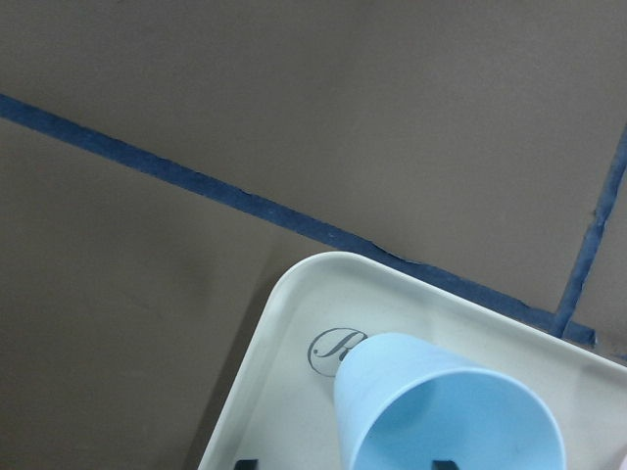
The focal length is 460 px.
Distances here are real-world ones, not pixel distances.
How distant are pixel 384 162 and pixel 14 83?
0.17m

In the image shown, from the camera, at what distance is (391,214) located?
0.748ft

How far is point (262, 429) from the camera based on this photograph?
0.23 metres

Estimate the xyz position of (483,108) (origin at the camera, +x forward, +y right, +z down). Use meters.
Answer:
(0.231, 0.086, -0.066)

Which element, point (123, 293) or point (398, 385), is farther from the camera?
point (123, 293)

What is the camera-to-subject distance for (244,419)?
0.22 meters

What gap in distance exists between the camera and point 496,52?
0.23 metres

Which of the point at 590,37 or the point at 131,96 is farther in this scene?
the point at 590,37

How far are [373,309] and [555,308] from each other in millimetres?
101

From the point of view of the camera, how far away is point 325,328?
0.23 metres

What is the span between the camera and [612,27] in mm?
238

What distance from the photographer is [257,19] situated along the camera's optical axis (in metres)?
0.21

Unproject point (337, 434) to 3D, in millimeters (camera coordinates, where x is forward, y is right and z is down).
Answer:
(230, 12, 99)

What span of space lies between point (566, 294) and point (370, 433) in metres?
0.13

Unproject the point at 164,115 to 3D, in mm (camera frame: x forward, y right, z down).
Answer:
(211, -69, -57)

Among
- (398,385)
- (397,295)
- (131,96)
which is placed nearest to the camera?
(398,385)

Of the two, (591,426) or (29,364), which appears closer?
(29,364)

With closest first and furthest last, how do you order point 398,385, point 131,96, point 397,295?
point 398,385, point 131,96, point 397,295

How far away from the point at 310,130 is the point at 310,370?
0.12 metres

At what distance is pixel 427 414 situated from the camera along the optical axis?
220 mm

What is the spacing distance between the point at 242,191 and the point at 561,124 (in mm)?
169

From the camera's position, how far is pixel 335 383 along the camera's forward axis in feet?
0.73

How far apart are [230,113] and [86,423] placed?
0.531ft
